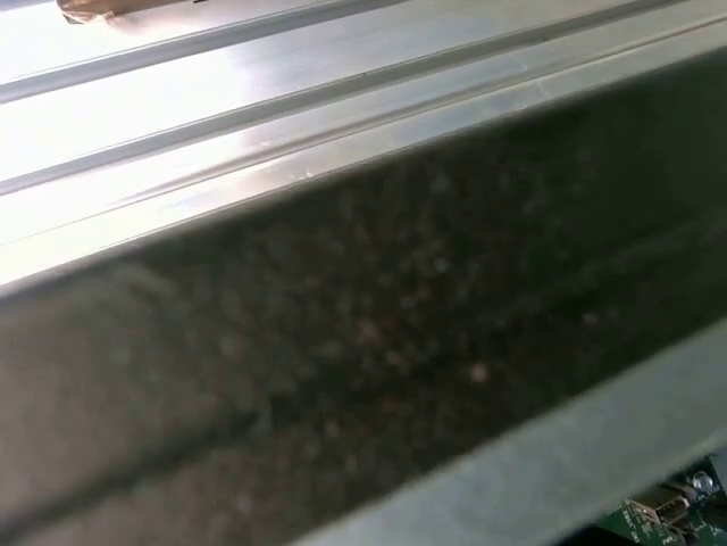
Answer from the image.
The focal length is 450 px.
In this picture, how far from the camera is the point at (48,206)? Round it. 0.18m from the camera.
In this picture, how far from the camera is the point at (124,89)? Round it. 0.19m from the camera.
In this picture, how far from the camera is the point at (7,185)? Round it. 0.18m from the camera.
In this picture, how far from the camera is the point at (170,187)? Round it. 0.19m from the camera.
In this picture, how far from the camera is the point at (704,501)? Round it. 0.18m from the camera.
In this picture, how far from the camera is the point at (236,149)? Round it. 0.20m from the camera.
